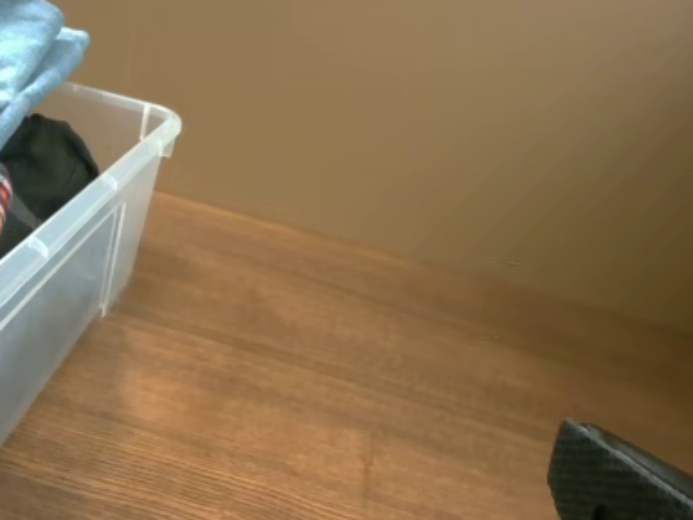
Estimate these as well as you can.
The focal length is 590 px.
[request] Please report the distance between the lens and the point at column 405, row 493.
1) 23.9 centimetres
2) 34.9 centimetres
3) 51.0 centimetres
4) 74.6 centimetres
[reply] 2)
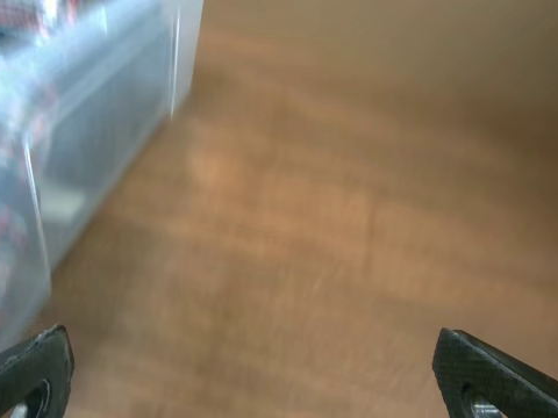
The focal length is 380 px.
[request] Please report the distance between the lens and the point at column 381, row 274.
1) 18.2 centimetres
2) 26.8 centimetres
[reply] 2)
